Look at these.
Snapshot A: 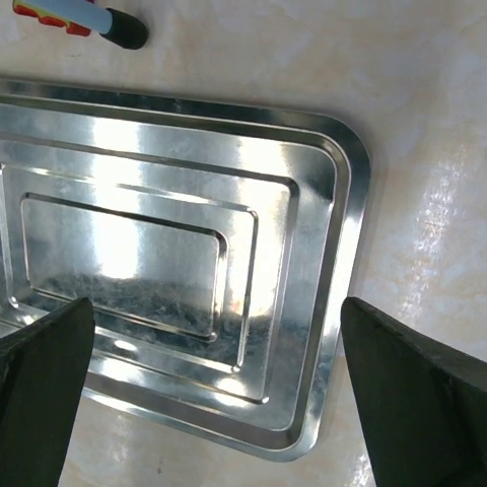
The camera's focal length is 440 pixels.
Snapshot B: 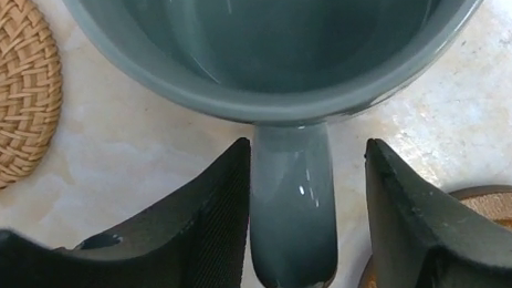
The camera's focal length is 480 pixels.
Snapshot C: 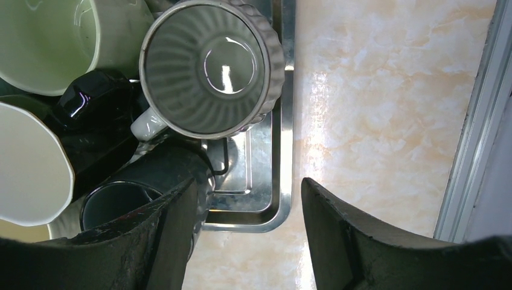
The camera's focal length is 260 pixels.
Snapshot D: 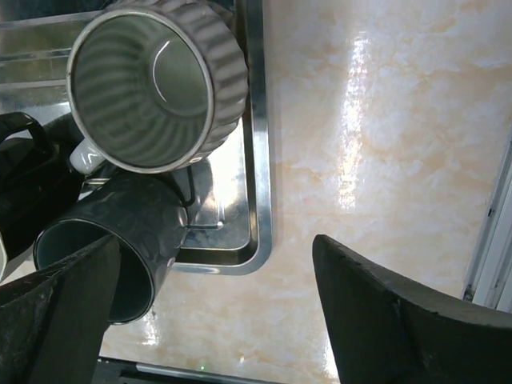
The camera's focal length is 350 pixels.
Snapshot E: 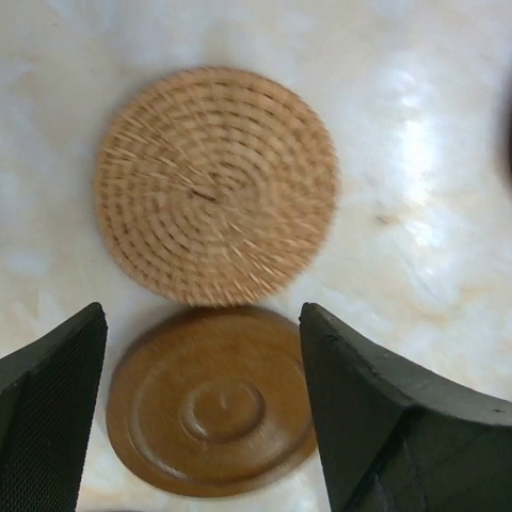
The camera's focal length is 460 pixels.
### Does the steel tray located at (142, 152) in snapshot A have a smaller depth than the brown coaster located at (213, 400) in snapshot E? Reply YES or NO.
NO

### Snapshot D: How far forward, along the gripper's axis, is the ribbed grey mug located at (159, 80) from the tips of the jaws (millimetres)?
146

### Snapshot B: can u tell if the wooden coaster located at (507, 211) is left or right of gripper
right

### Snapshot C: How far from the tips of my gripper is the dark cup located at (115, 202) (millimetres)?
115

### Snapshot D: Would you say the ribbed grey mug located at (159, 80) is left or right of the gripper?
left

